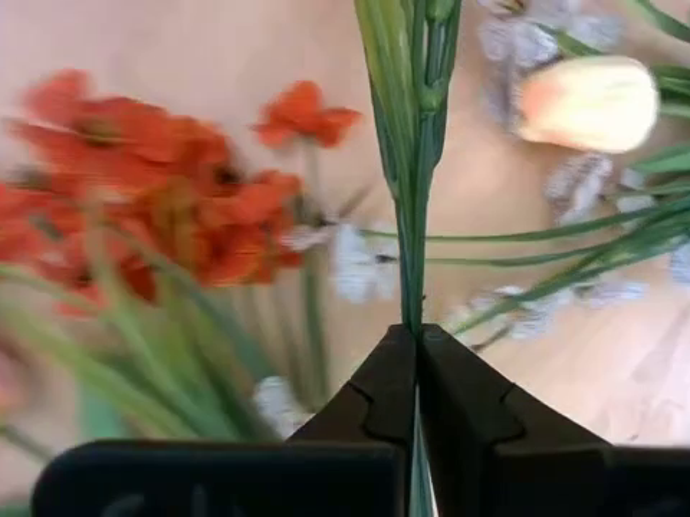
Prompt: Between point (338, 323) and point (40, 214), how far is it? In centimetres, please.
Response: 11.4

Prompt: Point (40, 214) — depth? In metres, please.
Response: 0.165

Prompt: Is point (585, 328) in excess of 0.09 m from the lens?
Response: yes

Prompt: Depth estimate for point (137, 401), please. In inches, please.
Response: 6.7

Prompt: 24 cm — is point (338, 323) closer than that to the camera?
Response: yes

